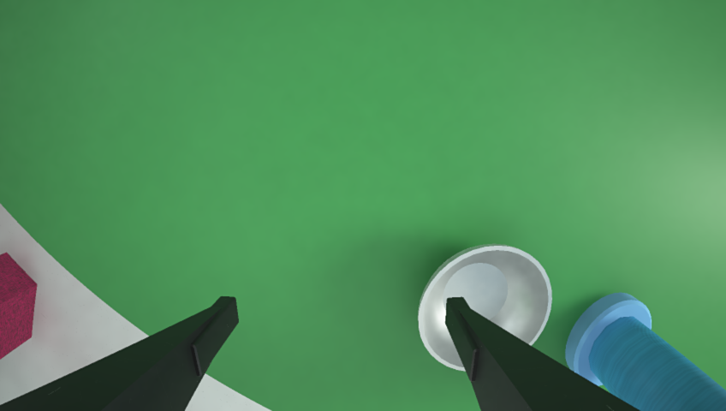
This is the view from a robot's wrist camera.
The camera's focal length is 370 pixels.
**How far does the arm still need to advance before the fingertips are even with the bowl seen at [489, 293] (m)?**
It's 0.130 m.

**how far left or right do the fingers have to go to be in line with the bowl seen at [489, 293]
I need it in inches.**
About 4.1 in to the right, I think.

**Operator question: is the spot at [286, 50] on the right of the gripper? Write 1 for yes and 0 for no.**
0

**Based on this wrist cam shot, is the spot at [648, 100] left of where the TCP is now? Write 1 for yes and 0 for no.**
0

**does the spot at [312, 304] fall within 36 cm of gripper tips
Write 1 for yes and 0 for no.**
1

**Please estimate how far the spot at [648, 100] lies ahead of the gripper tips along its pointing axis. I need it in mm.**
Approx. 128 mm.

